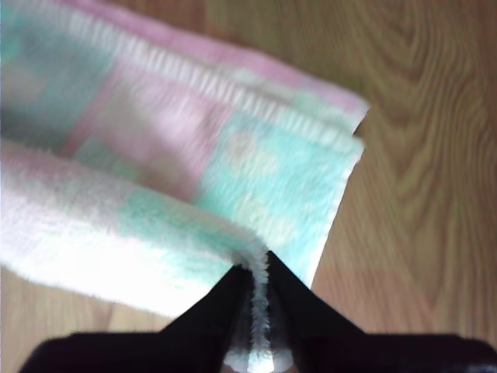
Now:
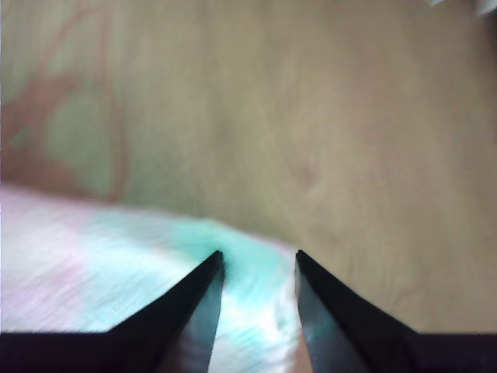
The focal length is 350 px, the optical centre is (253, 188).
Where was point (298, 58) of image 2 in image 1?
out of view
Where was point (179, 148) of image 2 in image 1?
out of view
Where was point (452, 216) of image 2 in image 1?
out of view
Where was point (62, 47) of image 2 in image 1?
out of view
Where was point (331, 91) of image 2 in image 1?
out of view
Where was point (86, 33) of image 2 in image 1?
out of view
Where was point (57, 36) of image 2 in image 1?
out of view
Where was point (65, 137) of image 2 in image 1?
out of view
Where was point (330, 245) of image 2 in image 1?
[401, 36]
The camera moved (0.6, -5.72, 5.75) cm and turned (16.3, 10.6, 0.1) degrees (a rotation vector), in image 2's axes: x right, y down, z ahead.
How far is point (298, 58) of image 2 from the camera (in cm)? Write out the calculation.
In image 1: out of view, so can't triangulate
Depth ≈ 23.6 cm
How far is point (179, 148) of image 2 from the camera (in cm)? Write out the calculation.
In image 1: out of view, so can't triangulate
Depth ≈ 19.0 cm
